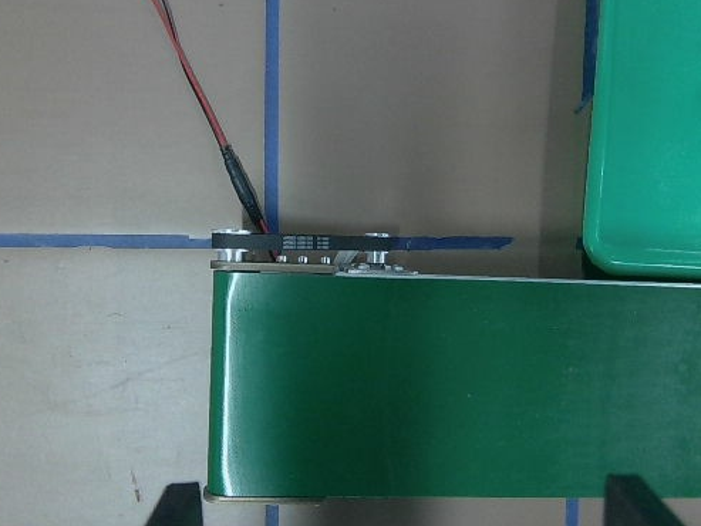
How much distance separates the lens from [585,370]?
450mm

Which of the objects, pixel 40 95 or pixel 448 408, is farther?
pixel 40 95

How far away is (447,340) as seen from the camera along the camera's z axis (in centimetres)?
44.0

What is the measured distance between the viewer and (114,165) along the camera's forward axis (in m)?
0.486

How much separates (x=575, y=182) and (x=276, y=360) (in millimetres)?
270

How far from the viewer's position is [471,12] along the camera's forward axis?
0.500m

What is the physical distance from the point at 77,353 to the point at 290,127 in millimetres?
233

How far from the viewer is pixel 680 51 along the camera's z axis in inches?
20.17

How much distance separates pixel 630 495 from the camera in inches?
5.25

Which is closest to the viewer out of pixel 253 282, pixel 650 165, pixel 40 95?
pixel 253 282

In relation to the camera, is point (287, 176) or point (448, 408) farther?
point (287, 176)

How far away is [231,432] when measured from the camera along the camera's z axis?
43.0cm

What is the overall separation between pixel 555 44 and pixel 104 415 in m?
0.445

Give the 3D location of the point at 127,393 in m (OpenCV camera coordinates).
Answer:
(-0.168, 0.098, 0.497)

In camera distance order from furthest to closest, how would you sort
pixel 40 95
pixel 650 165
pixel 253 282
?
pixel 650 165 → pixel 40 95 → pixel 253 282

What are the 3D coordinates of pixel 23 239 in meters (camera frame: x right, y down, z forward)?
(-0.241, -0.017, 0.484)

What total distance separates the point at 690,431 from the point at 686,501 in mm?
119

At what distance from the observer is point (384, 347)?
1.432 feet

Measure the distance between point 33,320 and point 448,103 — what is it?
1.154 ft

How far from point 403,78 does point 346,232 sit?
0.124 m

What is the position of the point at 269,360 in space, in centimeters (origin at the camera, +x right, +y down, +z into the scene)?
(-5.3, 6.4, 43.0)

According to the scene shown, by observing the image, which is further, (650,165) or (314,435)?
(650,165)

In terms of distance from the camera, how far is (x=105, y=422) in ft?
1.632
